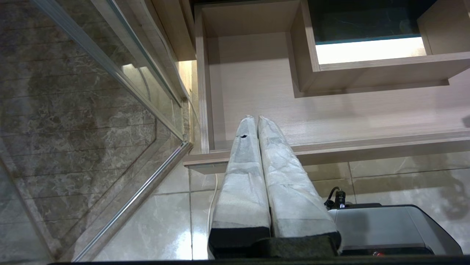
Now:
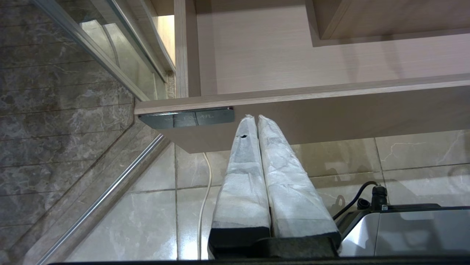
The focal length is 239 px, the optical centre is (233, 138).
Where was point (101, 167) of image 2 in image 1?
[131, 174]
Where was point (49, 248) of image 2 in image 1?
[93, 237]
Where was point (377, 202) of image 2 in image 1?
[338, 202]
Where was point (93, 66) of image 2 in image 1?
[122, 93]
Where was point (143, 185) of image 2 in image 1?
[164, 188]
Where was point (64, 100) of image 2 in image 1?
[99, 120]
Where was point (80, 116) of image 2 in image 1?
[113, 134]
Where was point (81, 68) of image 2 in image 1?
[112, 94]
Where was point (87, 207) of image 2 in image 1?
[121, 205]
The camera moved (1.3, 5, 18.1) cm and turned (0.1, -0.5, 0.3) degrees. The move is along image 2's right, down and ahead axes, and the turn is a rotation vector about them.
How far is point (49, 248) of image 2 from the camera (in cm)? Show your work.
Same point in image 1: (93, 237)
Lens distortion: small
Corrected for the turn = (93, 237) rotated by (-0.1, 0.5, -0.3) degrees = (96, 238)
Disparity in x = 96 - 49 = 47 px
Pixels from centre = 96 - 233 = -137 px
Depth = (focal length × move right - pixels from centre × move ahead) / disparity = (239 × 1.3 - (-137) × 18.1) / 47 = (310.7 - (-2479.7)) / 47 = 2790.4 / 47 = 59.4 cm
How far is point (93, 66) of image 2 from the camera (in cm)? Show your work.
Same point in image 1: (122, 93)
Lens distortion: small
Corrected for the turn = (122, 93) rotated by (-0.1, 0.5, -0.3) degrees = (124, 94)
Disparity in x = 124 - 93 = 31 px
Pixels from centre = 124 - 233 = -109 px
Depth = (focal length × move right - pixels from centre × move ahead) / disparity = (239 × 1.3 - (-109) × 18.1) / 31 = (310.7 - (-1972.9)) / 31 = 2283.6 / 31 = 73.7 cm
